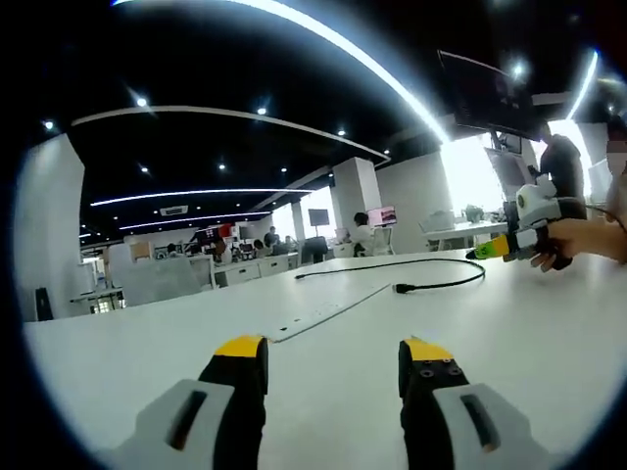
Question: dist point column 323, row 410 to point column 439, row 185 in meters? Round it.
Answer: About 5.4 m.

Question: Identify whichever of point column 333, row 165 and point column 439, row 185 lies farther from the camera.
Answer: Point column 333, row 165.

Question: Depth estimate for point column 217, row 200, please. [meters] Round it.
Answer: About 5.5 m.

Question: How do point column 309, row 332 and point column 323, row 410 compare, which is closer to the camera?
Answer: Point column 323, row 410.

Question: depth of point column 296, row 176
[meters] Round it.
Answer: About 5.5 m.

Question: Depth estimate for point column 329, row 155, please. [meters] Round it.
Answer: About 4.5 m.

